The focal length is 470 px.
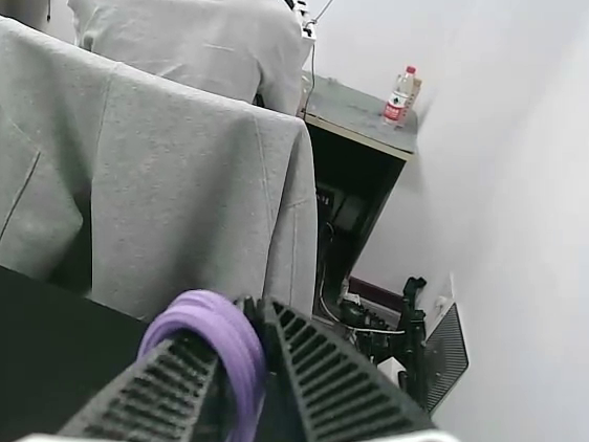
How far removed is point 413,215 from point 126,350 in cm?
141.8

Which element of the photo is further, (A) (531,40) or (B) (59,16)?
(B) (59,16)

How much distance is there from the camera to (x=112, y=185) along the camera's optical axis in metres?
0.680

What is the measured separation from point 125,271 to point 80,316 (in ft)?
0.635

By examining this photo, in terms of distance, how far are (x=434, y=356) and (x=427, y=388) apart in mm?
103

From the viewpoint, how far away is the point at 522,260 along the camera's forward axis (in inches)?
45.56

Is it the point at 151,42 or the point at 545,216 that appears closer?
the point at 151,42

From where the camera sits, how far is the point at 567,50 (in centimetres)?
132.9

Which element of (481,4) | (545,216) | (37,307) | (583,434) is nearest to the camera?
(37,307)

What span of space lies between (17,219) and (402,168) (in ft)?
4.114

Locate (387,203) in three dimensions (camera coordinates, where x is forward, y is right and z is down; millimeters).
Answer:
(1782, 348, -65)

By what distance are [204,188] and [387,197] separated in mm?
1179

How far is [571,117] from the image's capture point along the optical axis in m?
1.174

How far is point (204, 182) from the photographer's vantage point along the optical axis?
67.7cm

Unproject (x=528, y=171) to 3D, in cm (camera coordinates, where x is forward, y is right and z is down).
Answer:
(129.8, 63.4, -13.5)

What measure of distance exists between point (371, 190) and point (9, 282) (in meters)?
1.411

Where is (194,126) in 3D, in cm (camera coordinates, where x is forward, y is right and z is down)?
(63.5, -13.5, -12.8)

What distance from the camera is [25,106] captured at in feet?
2.134

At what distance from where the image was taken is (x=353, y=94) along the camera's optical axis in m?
1.779

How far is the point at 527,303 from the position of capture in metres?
1.066

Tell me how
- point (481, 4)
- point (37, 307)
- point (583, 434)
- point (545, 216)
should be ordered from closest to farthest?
point (37, 307)
point (583, 434)
point (545, 216)
point (481, 4)

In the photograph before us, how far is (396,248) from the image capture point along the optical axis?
1845 millimetres
